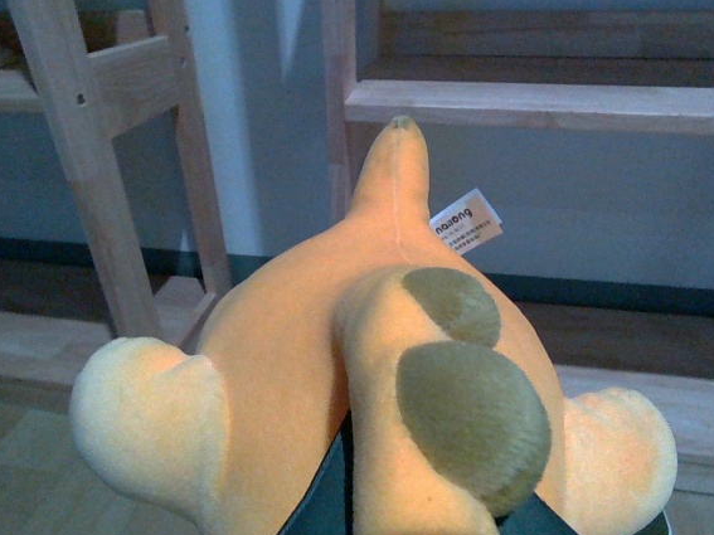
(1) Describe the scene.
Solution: A soft orange-yellow plush toy with greenish patches fills the foreground, with a small label sticking out of its side. Behind it are pale wooden frames and shelves against a light bluish wall. The room looks dimly lit.
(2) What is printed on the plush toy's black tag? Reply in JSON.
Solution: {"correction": "The tag is white, not black", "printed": "dark lettering"}
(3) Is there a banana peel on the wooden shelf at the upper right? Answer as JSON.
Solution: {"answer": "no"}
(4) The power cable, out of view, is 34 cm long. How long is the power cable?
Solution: The power cable is 34 cm long.
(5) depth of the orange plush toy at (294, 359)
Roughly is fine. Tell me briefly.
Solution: 12cm.
